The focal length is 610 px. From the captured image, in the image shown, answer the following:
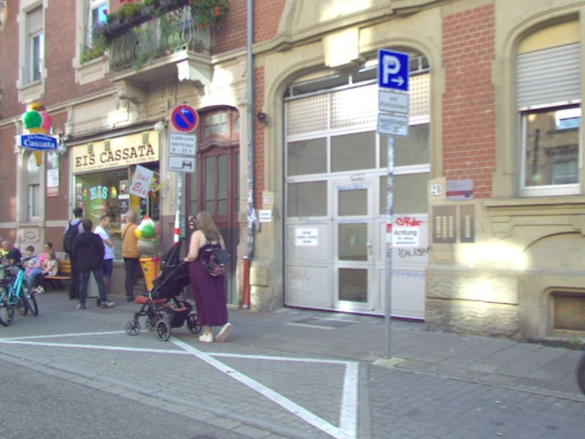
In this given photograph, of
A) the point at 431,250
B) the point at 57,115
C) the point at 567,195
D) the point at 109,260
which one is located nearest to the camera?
the point at 567,195

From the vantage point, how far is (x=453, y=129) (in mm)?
8046

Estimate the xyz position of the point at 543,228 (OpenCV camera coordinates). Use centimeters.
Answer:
(298, 11, 722)

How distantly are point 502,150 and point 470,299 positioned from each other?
187 centimetres

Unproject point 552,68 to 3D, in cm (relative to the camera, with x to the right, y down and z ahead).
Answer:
(316, -178, 737)

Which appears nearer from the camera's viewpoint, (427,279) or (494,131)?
(494,131)

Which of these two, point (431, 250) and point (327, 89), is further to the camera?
point (327, 89)

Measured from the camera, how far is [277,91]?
10.4 meters

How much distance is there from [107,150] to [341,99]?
6.39 meters

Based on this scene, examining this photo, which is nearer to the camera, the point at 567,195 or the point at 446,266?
the point at 567,195

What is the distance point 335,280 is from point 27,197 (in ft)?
35.6

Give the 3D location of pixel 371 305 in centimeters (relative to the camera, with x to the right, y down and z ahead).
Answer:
(119, 126, 912)

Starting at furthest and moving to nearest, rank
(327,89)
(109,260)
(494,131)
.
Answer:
(109,260) → (327,89) → (494,131)

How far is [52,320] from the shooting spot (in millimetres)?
10102

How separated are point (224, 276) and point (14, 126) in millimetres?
11725

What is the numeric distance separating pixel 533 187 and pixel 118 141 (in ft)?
29.7

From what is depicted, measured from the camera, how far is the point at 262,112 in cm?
1021

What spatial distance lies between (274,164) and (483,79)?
383 cm

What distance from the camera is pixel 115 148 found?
1348 cm

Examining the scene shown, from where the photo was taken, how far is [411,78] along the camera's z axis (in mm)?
6630

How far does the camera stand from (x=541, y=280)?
281 inches

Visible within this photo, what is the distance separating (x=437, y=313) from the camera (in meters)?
8.02

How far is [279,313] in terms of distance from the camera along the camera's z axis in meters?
9.90
